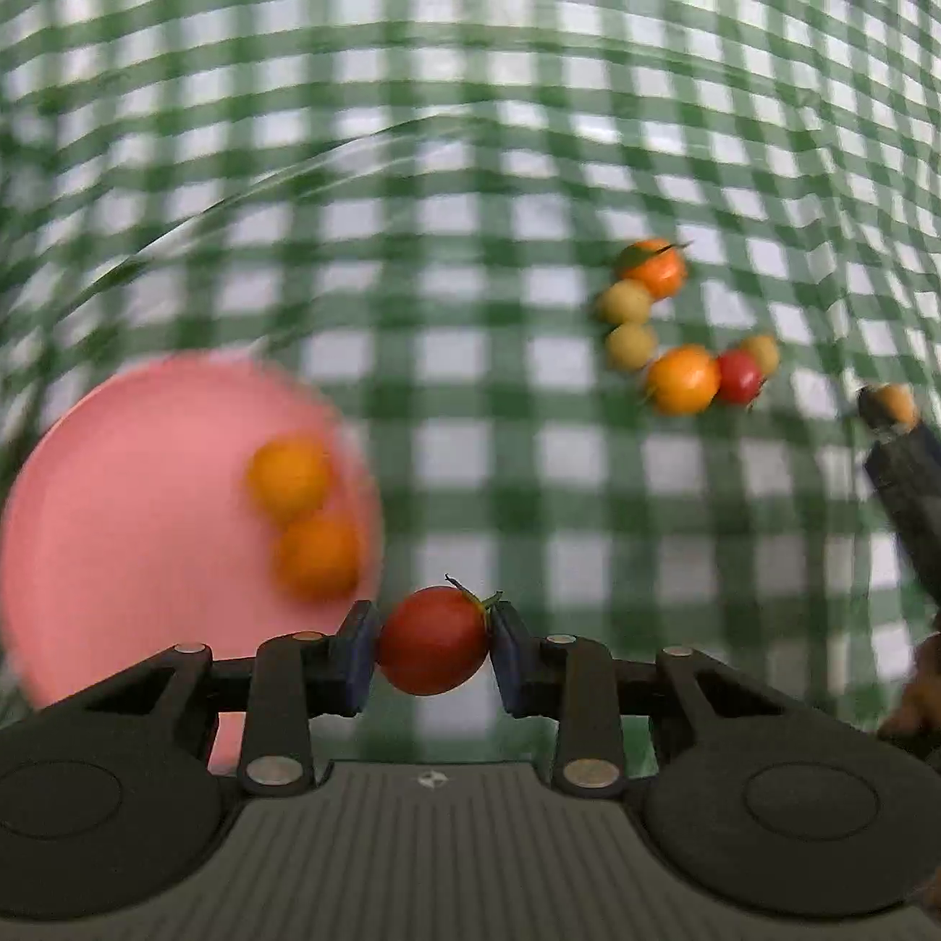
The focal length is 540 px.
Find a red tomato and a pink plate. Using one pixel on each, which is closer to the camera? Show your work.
Red tomato: at (432, 641), depth ~ 12.7 cm
Pink plate: at (134, 547), depth ~ 23.5 cm
Depths: 12.7 < 23.5
Closer: red tomato
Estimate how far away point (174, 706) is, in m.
0.070
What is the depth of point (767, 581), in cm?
24.3
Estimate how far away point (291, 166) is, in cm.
31.9
